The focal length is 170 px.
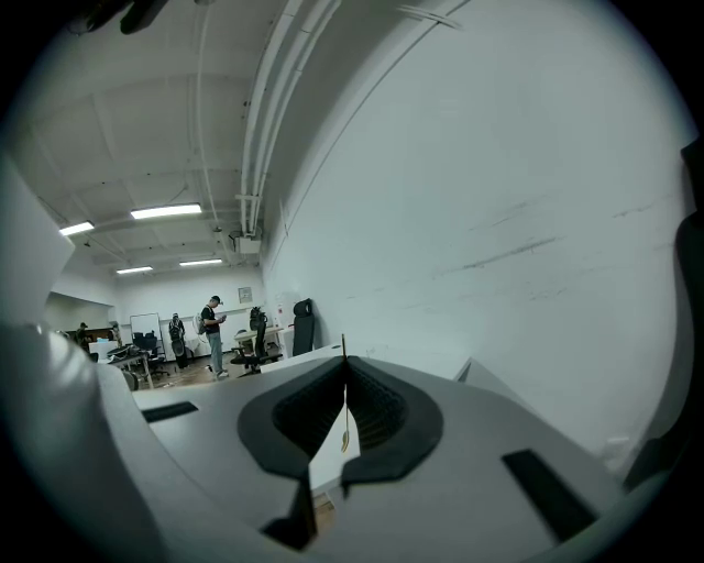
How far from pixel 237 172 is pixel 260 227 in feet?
5.365

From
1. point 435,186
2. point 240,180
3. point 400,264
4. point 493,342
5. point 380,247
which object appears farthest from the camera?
point 240,180

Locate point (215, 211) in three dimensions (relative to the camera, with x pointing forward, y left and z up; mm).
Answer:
(2488, 2546, 1232)

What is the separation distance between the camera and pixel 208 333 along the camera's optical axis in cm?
300.0

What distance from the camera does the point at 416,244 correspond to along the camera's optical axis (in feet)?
2.096

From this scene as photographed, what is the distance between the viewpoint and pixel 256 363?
7.533ft

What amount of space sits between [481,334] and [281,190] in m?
2.925

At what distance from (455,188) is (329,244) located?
0.938 meters

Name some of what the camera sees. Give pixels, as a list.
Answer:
- spoon (345,417)

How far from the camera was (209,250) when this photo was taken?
4.210 m

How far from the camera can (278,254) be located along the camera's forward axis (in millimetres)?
2915

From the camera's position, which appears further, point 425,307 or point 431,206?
point 425,307

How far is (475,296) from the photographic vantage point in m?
0.467

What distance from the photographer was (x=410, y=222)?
64.5cm

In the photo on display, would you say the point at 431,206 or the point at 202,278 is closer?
the point at 431,206

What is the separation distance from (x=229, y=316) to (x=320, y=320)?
5084 mm

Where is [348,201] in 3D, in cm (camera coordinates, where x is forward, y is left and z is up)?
(98.6, 1.6, 47.2)

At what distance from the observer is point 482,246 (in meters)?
0.434
